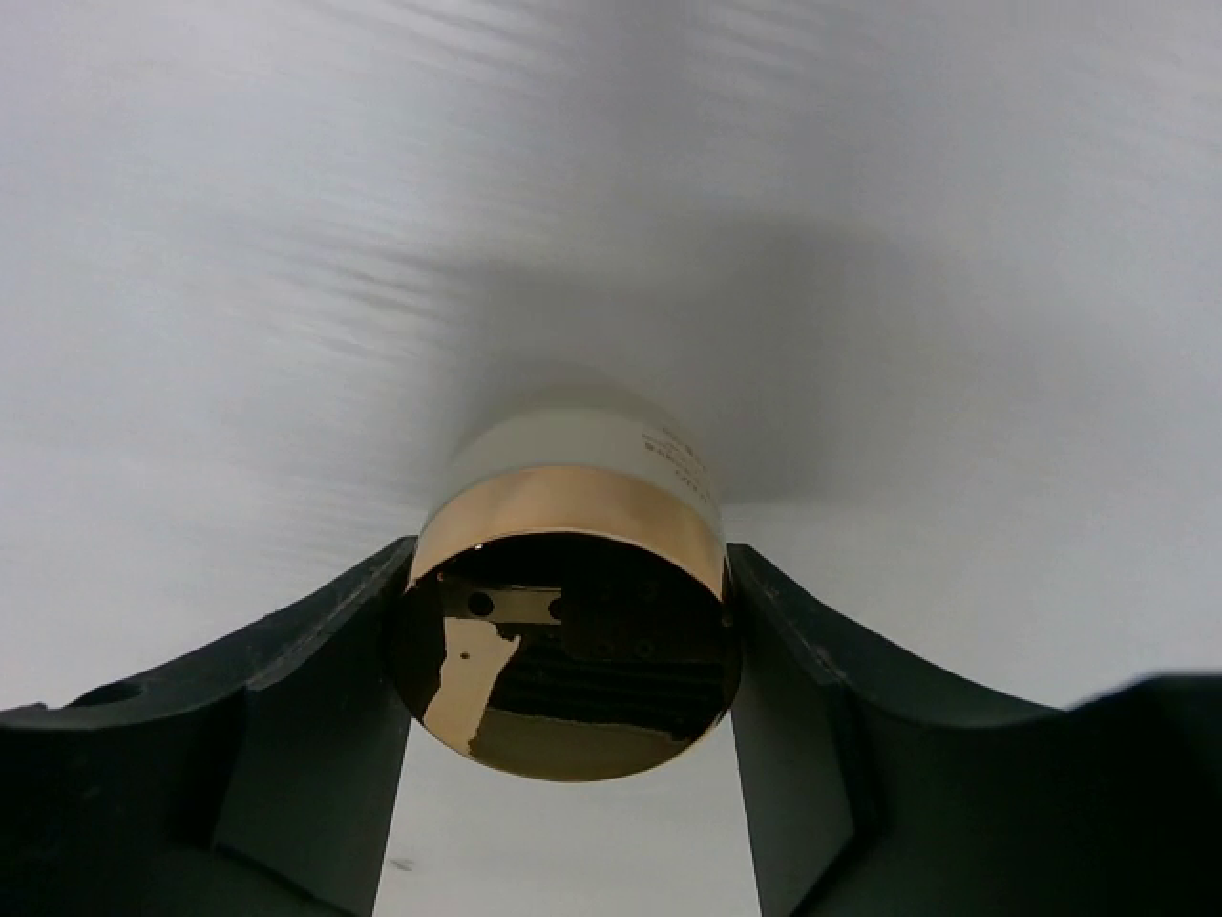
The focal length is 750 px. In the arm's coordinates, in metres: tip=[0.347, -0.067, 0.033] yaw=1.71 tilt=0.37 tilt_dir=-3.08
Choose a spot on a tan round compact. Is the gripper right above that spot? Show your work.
Tan round compact: pixel (575, 640)
Where the gripper would land: (575, 555)
Gap right in the image ≈ 0.001 m
Gap up in the image ≈ 0.008 m (measured in the arm's xy plane; from this camera angle, the point appears below the landing spot)
Image right, in the arm's axes = (cos(yaw), sin(yaw)) = (cos(1.71), sin(1.71)) = (-0.139, 0.990)
Image up, in the arm's axes = (-sin(yaw), cos(yaw)) = (-0.990, -0.139)
Move = gap right · image right + gap up · image up = 0.001 · (-0.139, 0.990) + 0.008 · (-0.990, -0.139) = (-0.008, 0.000) m
Goal = tip + move = (0.347, -0.067) + (-0.008, 0.000) = (0.339, -0.067) m
Distance to move = √((-0.008)² + 0.000²) = 0.008 m
Lined up (within 0.02 m)? 0.008 < 0.02, so yes
